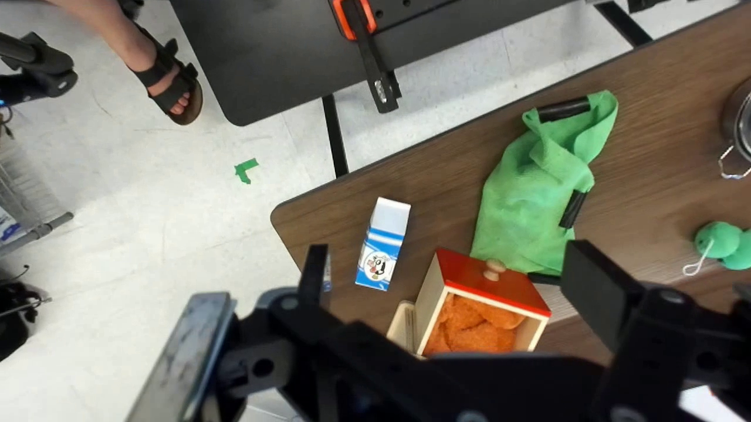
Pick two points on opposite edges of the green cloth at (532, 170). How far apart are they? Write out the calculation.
Real size ≈ 10.7 cm
Opposite edges: (500, 160), (590, 190)
Size in pixels = sqrt((590 - 500)^2 + (190 - 160)^2) = 95 px
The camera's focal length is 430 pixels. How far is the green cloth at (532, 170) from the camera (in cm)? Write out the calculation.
Distance = focal length * real size / size in pixels = 430 * 10.7 / 95 = 48.4 cm
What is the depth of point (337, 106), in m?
1.183
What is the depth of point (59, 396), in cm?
174.9
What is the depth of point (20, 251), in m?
1.476
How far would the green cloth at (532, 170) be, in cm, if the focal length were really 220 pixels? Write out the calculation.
Distance = focal length * real size / size in pixels = 220 * 10.7 / 95 = 24.8 cm
